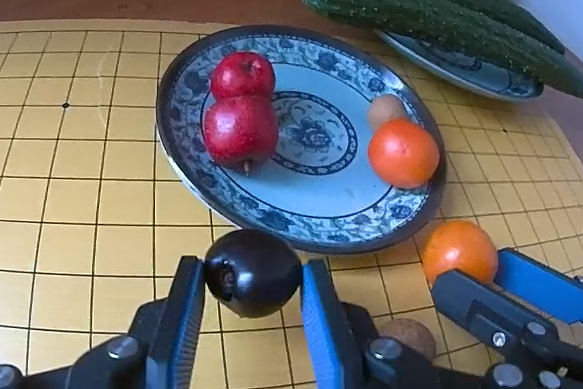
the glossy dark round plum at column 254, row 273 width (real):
27 mm
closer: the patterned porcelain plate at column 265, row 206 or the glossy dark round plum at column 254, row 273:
the glossy dark round plum
